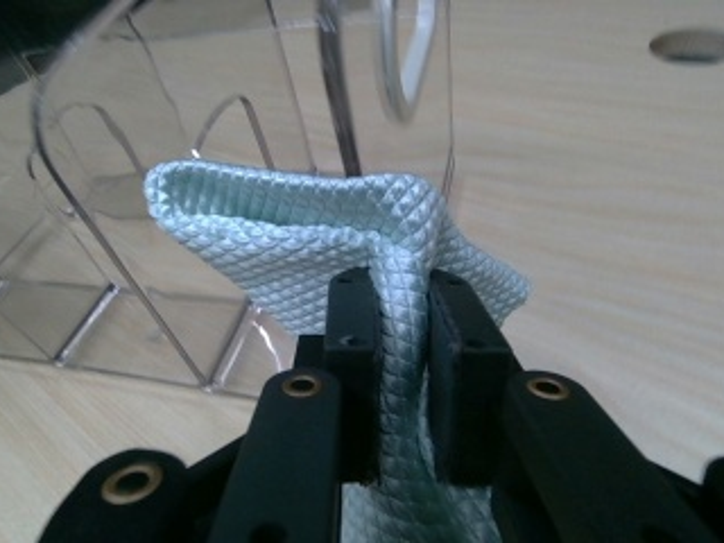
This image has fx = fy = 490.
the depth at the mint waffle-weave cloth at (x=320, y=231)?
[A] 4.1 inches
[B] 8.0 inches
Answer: [A] 4.1 inches
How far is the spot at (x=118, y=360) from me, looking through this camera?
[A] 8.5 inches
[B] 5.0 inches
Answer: [A] 8.5 inches
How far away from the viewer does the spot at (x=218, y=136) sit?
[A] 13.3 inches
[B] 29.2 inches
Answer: [A] 13.3 inches
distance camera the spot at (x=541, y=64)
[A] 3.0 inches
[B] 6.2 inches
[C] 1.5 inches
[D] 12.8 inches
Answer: [D] 12.8 inches
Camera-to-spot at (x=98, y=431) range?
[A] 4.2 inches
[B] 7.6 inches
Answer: [B] 7.6 inches
